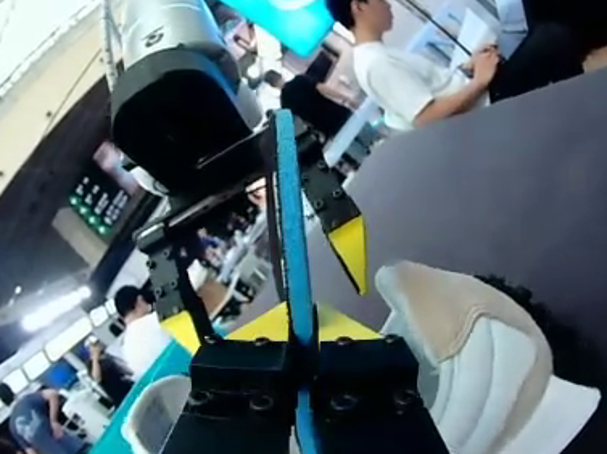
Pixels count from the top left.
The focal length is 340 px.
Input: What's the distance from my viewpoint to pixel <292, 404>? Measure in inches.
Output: 3 in
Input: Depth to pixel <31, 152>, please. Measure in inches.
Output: 174 in
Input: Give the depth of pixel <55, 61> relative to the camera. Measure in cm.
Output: 430 cm
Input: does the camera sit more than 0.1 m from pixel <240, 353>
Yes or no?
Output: No
